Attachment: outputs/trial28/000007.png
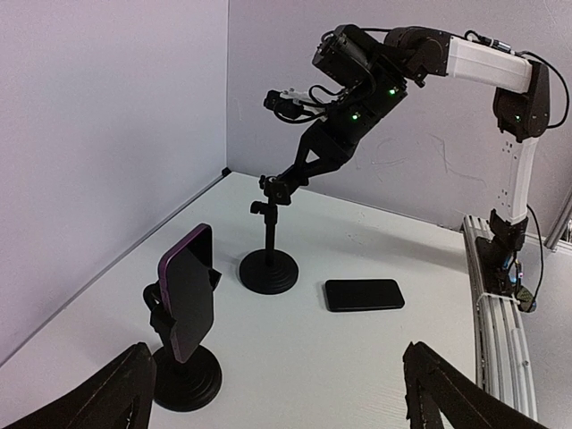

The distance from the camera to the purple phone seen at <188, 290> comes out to 25.8 centimeters.
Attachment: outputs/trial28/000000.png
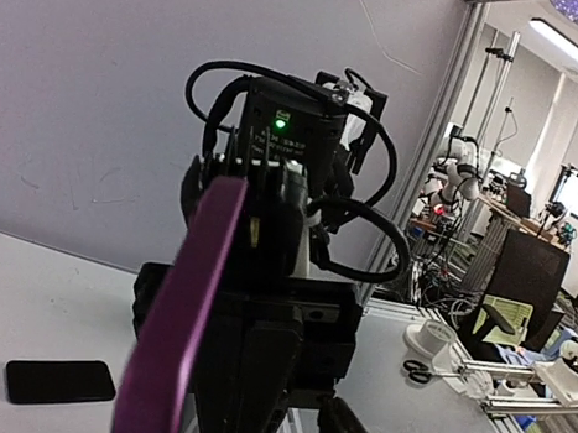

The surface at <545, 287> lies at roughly 189.9 centimeters from the camera.
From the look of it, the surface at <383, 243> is 90.3 centimeters from the camera.
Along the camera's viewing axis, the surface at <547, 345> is 222.0 centimeters out.
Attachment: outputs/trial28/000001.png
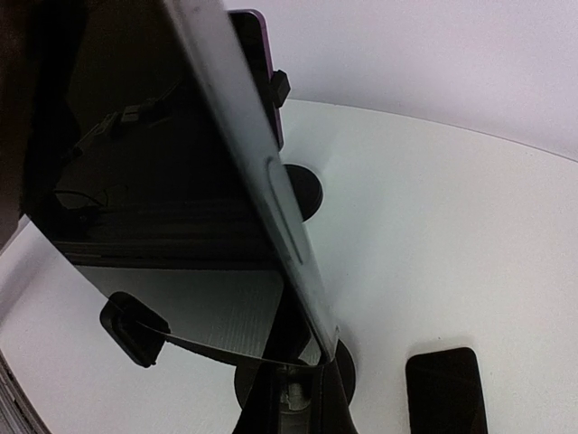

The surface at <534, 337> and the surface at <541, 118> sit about 40.0 centimeters from each other.
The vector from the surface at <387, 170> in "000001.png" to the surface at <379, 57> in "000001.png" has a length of 23.0 centimeters.
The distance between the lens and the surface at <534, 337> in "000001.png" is 23.5 centimeters.
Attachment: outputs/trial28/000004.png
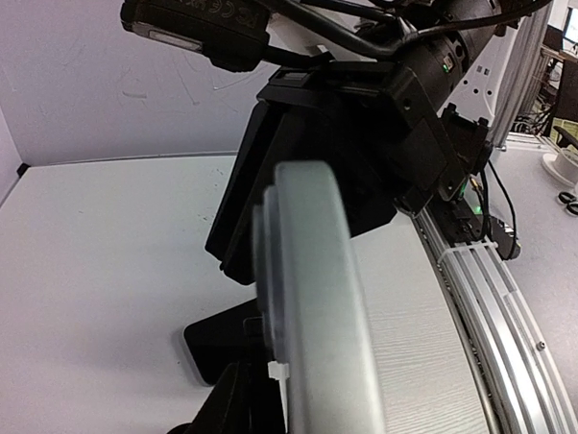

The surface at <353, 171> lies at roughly 12.8 centimeters from the camera.
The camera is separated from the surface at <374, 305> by 35.8 centimeters.
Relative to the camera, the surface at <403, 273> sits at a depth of 39.3 centimeters.
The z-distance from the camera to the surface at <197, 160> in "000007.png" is 81.0 centimeters.
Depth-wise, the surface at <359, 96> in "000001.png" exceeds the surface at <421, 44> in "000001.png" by 13.6 centimeters.
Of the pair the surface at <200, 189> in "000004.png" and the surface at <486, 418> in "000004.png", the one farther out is the surface at <200, 189> in "000004.png".
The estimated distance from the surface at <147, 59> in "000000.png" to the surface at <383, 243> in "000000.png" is 60.6 centimeters.
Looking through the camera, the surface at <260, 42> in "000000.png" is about 71.3 centimeters away.
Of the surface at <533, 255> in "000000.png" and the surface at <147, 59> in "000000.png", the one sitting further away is the surface at <533, 255> in "000000.png".
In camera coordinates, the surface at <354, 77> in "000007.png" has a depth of 32.2 centimeters.
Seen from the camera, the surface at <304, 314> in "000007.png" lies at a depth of 49.7 centimeters.
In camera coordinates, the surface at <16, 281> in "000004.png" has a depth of 33.5 centimeters.
